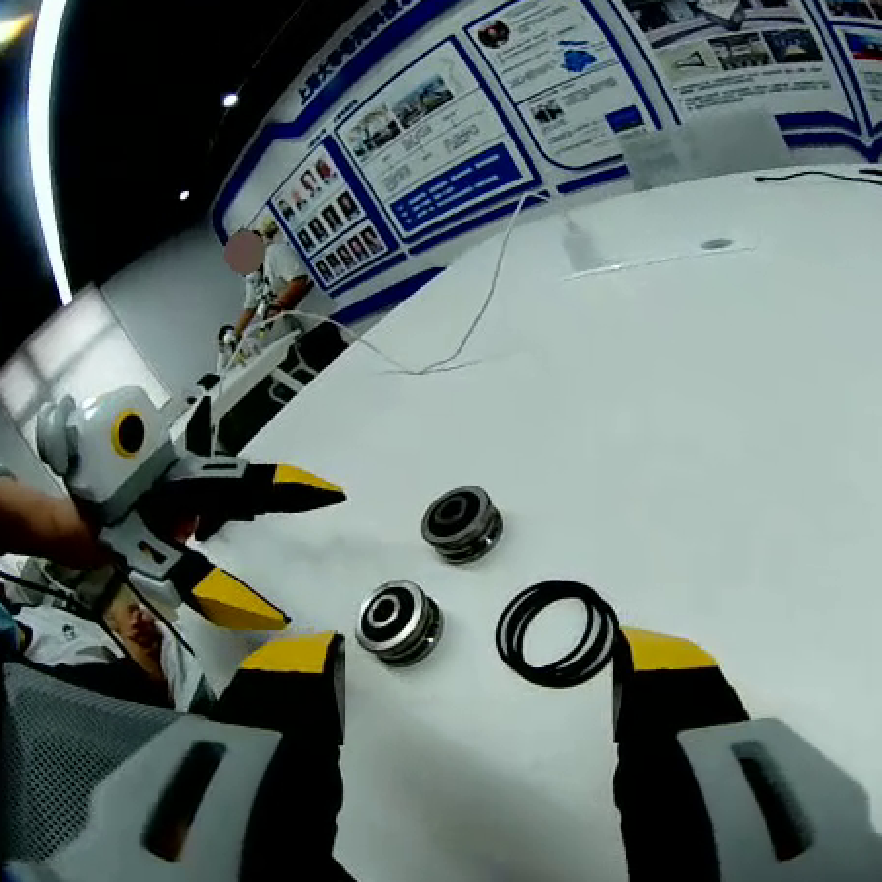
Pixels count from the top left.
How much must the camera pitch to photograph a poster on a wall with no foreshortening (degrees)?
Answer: 28
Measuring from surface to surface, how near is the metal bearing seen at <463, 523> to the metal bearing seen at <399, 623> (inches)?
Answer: 0.9
